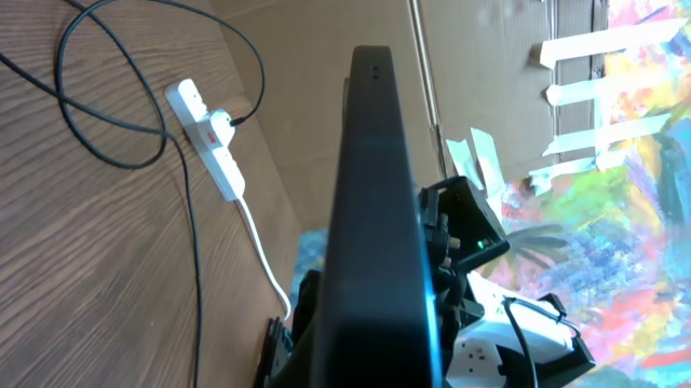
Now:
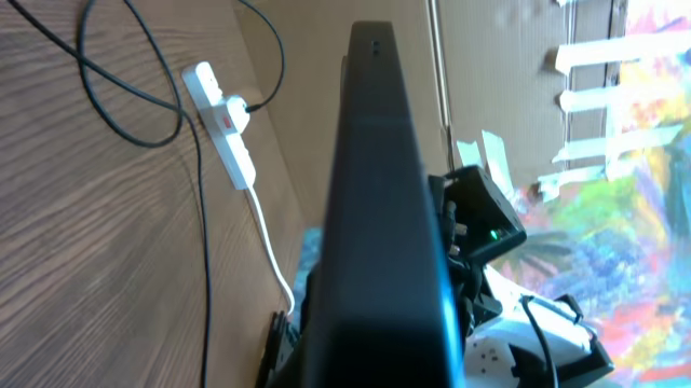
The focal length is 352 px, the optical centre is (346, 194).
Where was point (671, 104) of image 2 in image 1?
[657, 92]
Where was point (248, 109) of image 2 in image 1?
[233, 122]
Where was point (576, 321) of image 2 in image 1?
[558, 320]
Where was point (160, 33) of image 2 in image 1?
[141, 55]
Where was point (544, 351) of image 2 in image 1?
[524, 352]
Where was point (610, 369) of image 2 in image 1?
[592, 365]
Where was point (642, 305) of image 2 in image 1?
[641, 293]
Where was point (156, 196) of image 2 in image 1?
[142, 216]
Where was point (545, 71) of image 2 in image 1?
[530, 66]
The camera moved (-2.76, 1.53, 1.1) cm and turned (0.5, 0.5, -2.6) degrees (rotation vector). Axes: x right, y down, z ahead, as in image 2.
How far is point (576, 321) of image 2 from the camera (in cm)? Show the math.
Same point in image 1: (558, 320)
Lens distortion: small
Corrected for the turn = (558, 320) rotated by (-0.5, -0.5, 2.6) degrees = (549, 332)
Parallax in x = 549 - 576 = -27 px
Pixels from centre = 549 - 346 = 203 px
Depth = (focal length * move right - pixels from centre * move ahead) / parallax = (352 * (-2.76) - 203 * 1.1) / (-27) = (-971.52 - 223.3) / (-27) = -1194.82 / (-27) = 44.3 cm
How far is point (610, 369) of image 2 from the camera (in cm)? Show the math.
Same point in image 1: (592, 365)
Lens distortion: small
Corrected for the turn = (592, 365) rotated by (-0.5, -0.5, 2.6) degrees = (580, 379)
Parallax in x = 580 - 610 = -30 px
Pixels from centre = 580 - 346 = 234 px
Depth = (focal length * move right - pixels from centre * move ahead) / parallax = (352 * (-2.76) - 234 * 1.1) / (-30) = (-971.52 - 257.4) / (-30) = -1228.92 / (-30) = 41.0 cm
